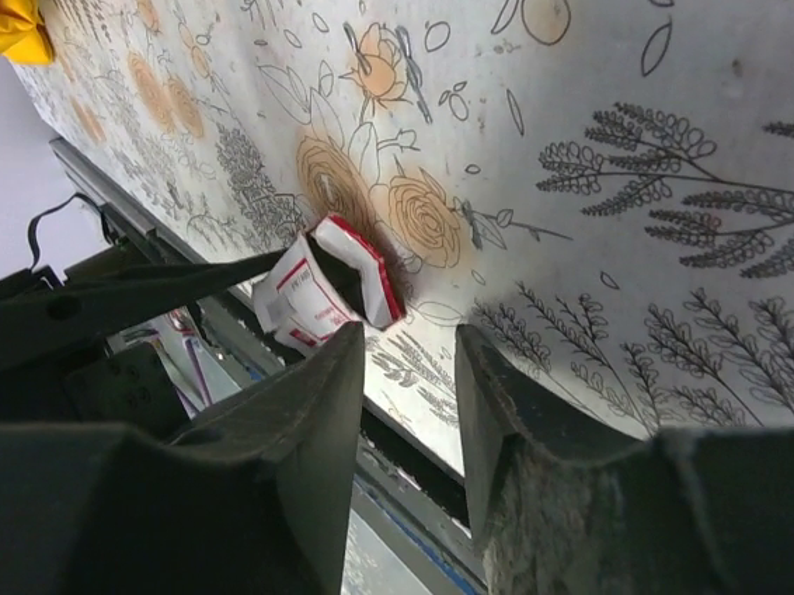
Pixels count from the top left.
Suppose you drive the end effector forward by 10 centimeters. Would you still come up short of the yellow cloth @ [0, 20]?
yes
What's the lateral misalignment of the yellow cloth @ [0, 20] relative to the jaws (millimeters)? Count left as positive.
224
